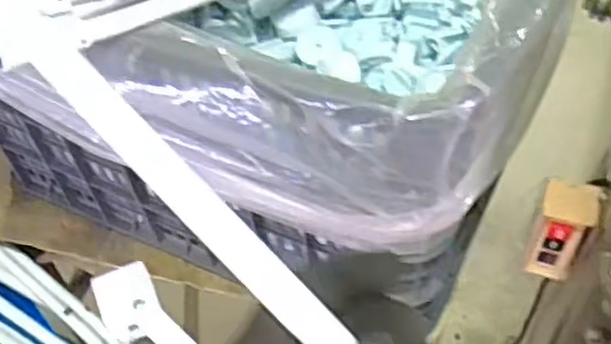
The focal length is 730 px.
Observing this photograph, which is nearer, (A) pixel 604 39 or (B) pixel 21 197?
(B) pixel 21 197

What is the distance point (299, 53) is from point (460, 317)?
40.33 inches

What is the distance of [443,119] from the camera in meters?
0.502

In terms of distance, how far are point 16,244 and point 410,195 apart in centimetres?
63.7

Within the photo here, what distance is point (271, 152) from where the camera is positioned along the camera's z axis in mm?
614

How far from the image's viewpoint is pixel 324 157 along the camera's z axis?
585 mm

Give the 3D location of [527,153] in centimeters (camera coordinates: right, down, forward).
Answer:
(48.9, -4.1, 161.9)

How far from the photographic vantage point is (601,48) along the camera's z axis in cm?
143.4

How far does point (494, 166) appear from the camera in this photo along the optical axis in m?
0.657

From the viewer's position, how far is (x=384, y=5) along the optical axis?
77.8cm

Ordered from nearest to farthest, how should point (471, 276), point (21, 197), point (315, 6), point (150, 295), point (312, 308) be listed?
point (312, 308), point (150, 295), point (315, 6), point (21, 197), point (471, 276)

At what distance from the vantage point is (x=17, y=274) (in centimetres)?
100.2

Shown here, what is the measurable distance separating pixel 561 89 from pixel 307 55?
0.945 m

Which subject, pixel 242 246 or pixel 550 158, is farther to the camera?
pixel 550 158

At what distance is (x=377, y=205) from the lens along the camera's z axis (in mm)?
600

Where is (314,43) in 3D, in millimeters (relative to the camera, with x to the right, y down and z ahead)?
(9, -131, 749)

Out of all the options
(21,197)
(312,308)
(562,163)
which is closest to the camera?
(312,308)

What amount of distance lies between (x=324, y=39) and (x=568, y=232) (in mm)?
305

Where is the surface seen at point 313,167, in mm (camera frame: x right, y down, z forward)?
(7, -4, 606)

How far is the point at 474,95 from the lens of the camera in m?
0.500

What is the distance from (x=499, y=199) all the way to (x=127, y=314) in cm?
136.3

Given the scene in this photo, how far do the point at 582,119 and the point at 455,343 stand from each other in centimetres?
52.3
